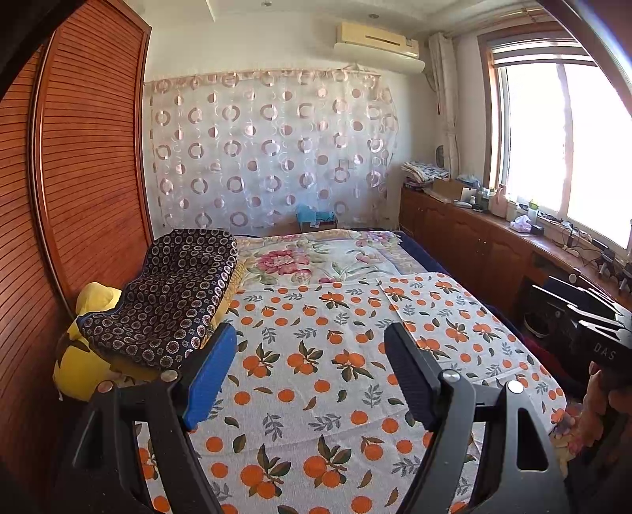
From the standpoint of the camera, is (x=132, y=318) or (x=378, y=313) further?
(x=378, y=313)

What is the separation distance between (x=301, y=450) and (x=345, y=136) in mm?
2164

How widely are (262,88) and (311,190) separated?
102.1 cm

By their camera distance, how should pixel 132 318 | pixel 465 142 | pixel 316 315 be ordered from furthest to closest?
1. pixel 465 142
2. pixel 316 315
3. pixel 132 318

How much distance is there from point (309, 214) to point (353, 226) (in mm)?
451

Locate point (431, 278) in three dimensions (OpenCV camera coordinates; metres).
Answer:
(0.280, 0.032, 0.513)

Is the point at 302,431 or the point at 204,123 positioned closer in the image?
the point at 302,431

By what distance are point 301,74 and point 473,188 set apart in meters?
1.695

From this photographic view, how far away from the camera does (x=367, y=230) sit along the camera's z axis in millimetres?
2254

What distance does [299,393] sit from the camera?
26.8 cm

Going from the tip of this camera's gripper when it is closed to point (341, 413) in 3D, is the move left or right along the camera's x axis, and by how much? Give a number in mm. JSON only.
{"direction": "right", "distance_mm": 37}

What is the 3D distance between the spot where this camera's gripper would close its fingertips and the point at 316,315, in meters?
0.283

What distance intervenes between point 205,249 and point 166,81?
2.182m

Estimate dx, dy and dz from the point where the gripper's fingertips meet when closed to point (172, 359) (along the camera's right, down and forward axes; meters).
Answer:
(-0.148, 0.068, 0.089)

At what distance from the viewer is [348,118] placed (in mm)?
1824

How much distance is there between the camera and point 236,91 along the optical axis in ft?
5.199

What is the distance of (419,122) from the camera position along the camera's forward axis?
1894 mm

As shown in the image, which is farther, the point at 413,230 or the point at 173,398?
the point at 413,230

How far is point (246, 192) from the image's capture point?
6.534ft

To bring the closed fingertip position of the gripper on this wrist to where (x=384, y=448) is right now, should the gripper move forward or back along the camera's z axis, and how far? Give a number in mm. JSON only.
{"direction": "forward", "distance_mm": 64}

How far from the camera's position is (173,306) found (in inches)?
11.16

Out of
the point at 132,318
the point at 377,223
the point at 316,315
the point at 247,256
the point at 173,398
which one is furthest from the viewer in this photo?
the point at 377,223

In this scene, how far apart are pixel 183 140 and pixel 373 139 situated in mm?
1662

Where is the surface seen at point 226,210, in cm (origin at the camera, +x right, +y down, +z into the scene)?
(-73.7, -48.1, 202.6)

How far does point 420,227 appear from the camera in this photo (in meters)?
1.957

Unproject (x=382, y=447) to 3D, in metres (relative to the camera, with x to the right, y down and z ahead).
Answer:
(0.077, 0.194, 0.196)

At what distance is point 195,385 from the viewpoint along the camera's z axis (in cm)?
6.7
